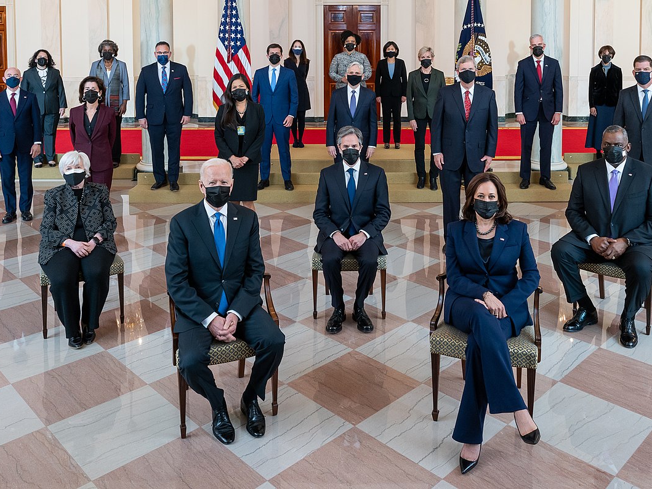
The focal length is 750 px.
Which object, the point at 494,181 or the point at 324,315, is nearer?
the point at 494,181

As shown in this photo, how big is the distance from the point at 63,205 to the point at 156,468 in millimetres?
2296

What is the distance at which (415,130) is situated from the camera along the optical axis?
33.6 feet

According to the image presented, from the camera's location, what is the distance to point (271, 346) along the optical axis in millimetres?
3822

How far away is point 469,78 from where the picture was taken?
6693mm

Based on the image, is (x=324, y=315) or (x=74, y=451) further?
(x=324, y=315)

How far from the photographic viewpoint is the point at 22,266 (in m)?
7.13

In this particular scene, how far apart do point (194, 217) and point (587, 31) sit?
1443 centimetres

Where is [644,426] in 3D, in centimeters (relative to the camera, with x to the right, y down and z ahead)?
(167, 96, 382)

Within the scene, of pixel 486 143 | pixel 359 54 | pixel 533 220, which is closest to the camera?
pixel 486 143

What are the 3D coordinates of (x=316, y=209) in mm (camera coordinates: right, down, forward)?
(-71, -262, 5553)

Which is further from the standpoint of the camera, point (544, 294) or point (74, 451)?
point (544, 294)

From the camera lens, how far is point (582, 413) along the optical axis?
157 inches

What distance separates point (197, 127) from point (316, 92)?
2787mm

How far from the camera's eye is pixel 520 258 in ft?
13.5

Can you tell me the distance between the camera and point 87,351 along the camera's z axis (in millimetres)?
5064

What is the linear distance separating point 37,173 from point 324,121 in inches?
276

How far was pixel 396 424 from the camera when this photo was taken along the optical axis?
3.97m

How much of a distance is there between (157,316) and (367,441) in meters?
2.48

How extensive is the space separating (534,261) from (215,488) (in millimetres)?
2054

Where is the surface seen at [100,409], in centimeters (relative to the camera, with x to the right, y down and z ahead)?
(-124, 91, 421)

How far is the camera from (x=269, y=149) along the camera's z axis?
9.98 m

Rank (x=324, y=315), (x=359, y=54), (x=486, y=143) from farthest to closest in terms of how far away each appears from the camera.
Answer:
1. (x=359, y=54)
2. (x=486, y=143)
3. (x=324, y=315)
